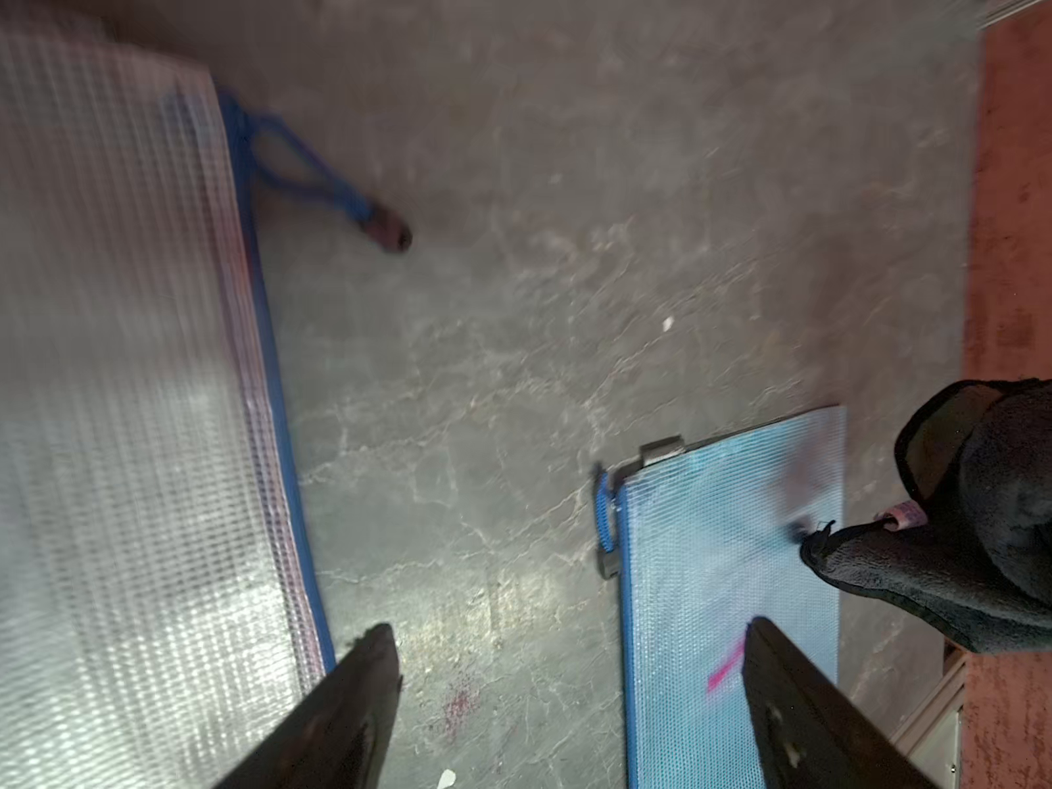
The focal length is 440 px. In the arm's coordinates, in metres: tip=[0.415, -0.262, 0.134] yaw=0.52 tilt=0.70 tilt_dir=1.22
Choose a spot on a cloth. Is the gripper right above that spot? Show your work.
Cloth: pixel (1020, 458)
Where the gripper would land: (430, 505)
Gap right in the image ≈ 0.254 m
Gap up in the image ≈ 0.013 m
Image right, in the arm's axes = (cos(yaw), sin(yaw)) = (cos(0.52), sin(0.52)) = (0.868, 0.497)
Image up, in the arm's axes = (-sin(yaw), cos(yaw)) = (-0.497, 0.868)
Move = gap right * image right + gap up * image up = 0.254 * (0.868, 0.497) + 0.013 * (-0.497, 0.868) = (0.214, 0.138) m
Target = tip + move = (0.415, -0.262) + (0.214, 0.138) = (0.629, -0.124) m
Distance to move = sqrt(0.214^2 + 0.138^2) = 0.255 m
Lined up (within 0.02 m)? 0.255 >= 0.02, so no
